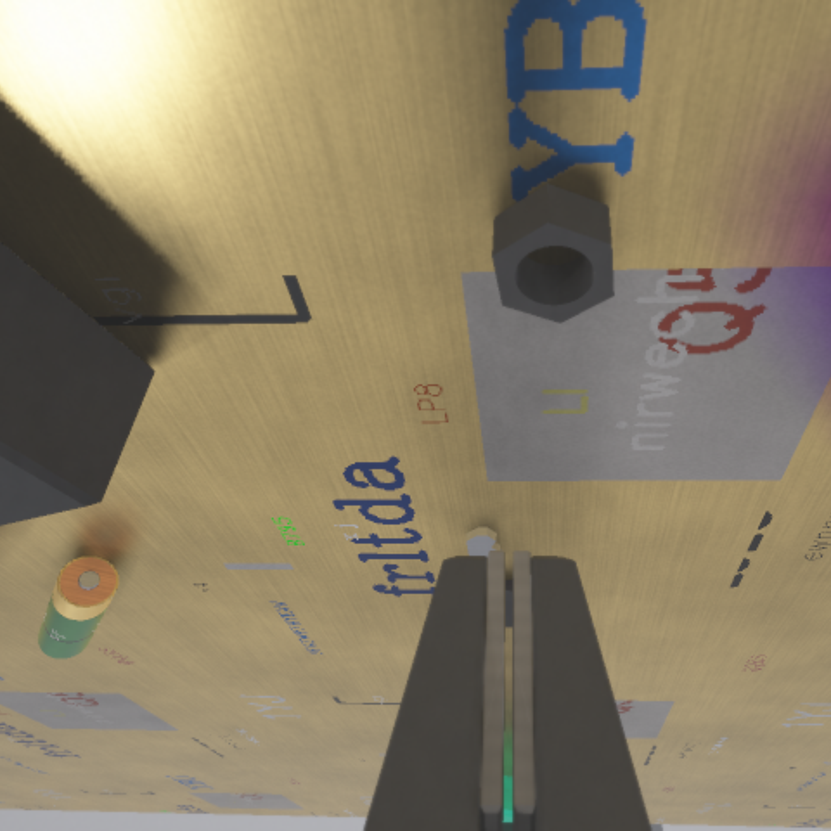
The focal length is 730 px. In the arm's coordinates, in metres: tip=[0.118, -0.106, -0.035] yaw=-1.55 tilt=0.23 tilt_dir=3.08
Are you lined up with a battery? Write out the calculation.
Battery: at (77, 606)
Going straight down, the gripper lands at: (515, 338)
Gap right in the image ≈ -0.112 m
Gap up in the image ≈ -0.089 m
Image right, in the arm's axes = (cos(yaw), sin(yaw)) = (cos(-1.55), sin(-1.55)) = (0.021, -1.000)
Image up, in the arm's axes = (-sin(yaw), cos(yaw)) = (1.000, 0.021)
Move = gap right × image right + gap up × image up = -0.112 × (0.021, -1.000) + (-0.089) × (1.000, 0.021) = (-0.091, 0.110) m
Target = tip + move = (0.118, -0.106) + (-0.091, 0.110) = (0.027, 0.004) m
Distance to move = √((-0.091)² + 0.110²) = 0.143 m
Lined up (within 0.02 m)? 0.143 ≥ 0.02, so no
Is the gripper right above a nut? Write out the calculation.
Nut: at (553, 225)
Going straight down, the gripper lands at: (515, 338)
Gap right in the image ≈ 0.005 m
Gap up in the image ≈ 0.031 m
Image right, in the arm's axes = (cos(yaw), sin(yaw)) = (cos(-1.55), sin(-1.55)) = (0.021, -1.000)
Image up, in the arm's axes = (-sin(yaw), cos(yaw)) = (1.000, 0.021)
Move = gap right × image right + gap up × image up = 0.005 × (0.021, -1.000) + 0.031 × (1.000, 0.021) = (0.031, -0.004) m
Target = tip + move = (0.118, -0.106) + (0.031, -0.004) = (0.149, -0.110) m
Distance to move = √(0.031² + (-0.004)²) = 0.031 m
Lined up (within 0.02 m)? 0.031 ≥ 0.02, so no
